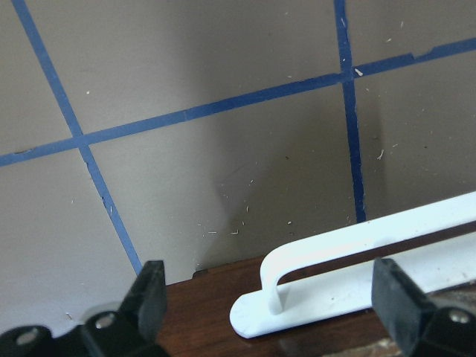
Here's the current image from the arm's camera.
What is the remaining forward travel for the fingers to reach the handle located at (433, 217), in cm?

2.4 cm.

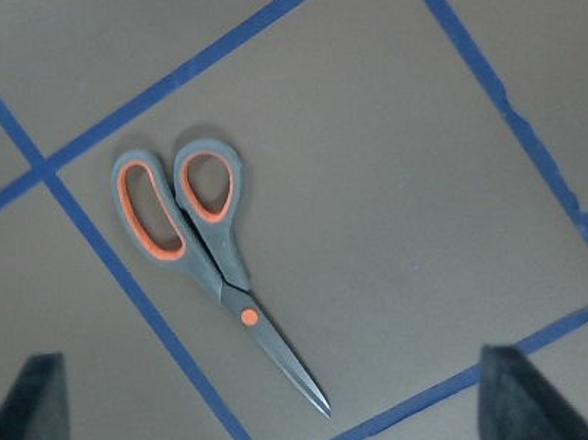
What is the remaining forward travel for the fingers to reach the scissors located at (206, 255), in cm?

23.1 cm.

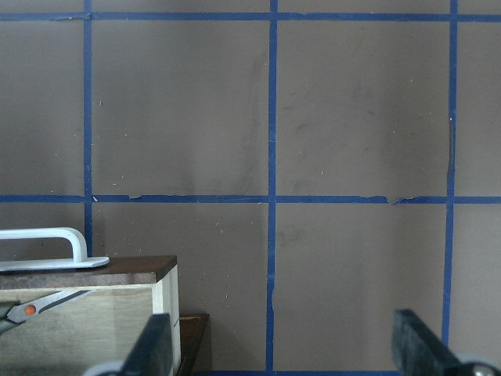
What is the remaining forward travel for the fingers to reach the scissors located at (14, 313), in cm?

18.4 cm.

